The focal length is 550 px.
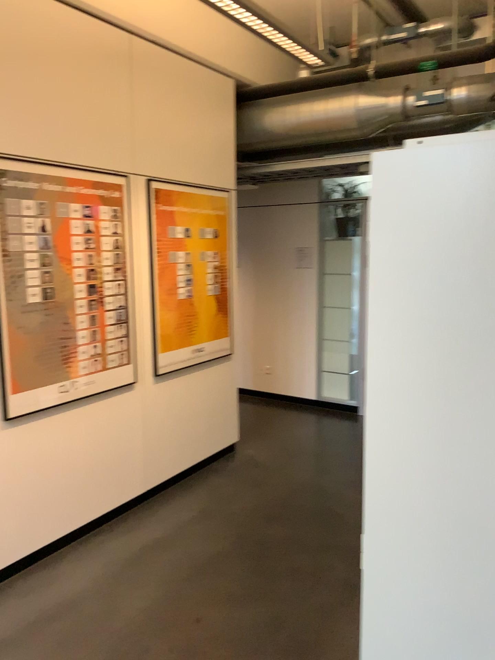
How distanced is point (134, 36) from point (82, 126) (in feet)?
2.58

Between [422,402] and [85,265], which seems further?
[85,265]

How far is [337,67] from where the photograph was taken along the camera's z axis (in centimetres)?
415

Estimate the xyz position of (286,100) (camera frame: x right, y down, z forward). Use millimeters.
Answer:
(309, -1725, 4266)

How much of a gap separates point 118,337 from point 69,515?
1070 mm

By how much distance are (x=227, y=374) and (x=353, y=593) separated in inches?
83.5

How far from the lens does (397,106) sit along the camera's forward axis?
12.8 feet

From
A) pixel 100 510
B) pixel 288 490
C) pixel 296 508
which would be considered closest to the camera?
pixel 100 510

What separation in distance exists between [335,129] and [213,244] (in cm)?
128

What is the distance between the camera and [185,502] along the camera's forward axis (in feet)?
12.0

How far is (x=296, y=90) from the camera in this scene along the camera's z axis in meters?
4.29

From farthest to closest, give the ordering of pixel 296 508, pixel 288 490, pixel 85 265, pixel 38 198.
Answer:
pixel 288 490 → pixel 296 508 → pixel 85 265 → pixel 38 198

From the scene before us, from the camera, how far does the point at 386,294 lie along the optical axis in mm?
1209

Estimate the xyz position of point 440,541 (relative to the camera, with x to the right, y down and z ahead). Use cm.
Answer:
(43, 48, 120)

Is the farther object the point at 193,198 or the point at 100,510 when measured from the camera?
the point at 193,198

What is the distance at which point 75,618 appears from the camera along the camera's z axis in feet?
8.27

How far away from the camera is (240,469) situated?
13.9 feet

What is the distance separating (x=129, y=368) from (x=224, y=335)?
1112mm

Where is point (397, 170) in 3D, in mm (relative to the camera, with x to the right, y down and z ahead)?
(321, -325, 1170)

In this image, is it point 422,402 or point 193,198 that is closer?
point 422,402

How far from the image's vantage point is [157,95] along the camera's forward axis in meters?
3.55

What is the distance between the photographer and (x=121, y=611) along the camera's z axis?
2.58 m

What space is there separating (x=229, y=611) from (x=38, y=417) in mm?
1382
